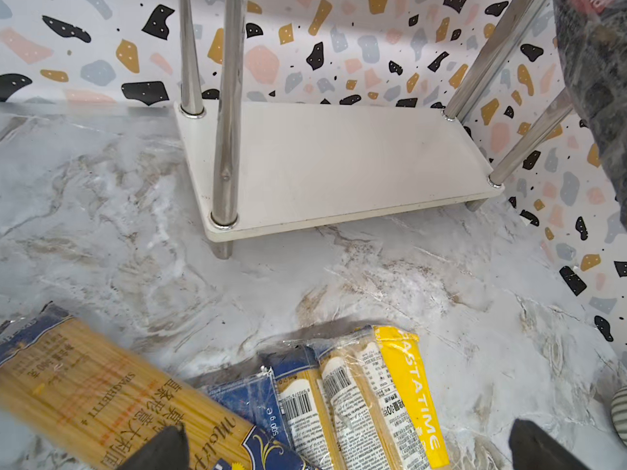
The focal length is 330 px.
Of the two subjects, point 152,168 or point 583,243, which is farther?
point 583,243

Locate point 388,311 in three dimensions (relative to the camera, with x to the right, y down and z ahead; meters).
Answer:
(0.104, 0.098, 0.430)

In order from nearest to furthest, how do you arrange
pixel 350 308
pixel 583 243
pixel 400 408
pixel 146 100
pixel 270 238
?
1. pixel 400 408
2. pixel 350 308
3. pixel 270 238
4. pixel 146 100
5. pixel 583 243

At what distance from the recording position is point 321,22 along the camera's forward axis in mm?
533

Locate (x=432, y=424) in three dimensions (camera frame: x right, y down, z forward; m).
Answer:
(0.131, 0.194, 0.331)

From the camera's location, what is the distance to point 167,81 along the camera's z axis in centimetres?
53.0

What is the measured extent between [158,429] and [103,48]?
0.446 m

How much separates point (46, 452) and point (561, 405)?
59.3 centimetres

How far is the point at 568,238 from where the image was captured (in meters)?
0.611

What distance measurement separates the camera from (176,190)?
0.450 meters

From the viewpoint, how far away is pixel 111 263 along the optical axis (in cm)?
37.9

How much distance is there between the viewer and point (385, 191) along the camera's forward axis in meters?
0.457

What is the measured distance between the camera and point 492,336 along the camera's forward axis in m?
0.449

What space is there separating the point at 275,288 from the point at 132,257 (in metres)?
0.159

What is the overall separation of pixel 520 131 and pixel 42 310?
0.832m

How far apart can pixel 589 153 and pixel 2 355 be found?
2.792ft

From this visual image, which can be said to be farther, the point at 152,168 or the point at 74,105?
the point at 74,105

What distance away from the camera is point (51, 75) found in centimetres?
47.8

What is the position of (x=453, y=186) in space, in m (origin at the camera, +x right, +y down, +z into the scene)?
(0.226, -0.072, 0.508)

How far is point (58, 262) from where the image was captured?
367 mm

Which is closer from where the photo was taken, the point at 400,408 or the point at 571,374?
the point at 400,408

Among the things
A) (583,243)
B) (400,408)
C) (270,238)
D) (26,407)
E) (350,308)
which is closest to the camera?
(26,407)

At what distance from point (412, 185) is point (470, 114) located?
1.437 feet
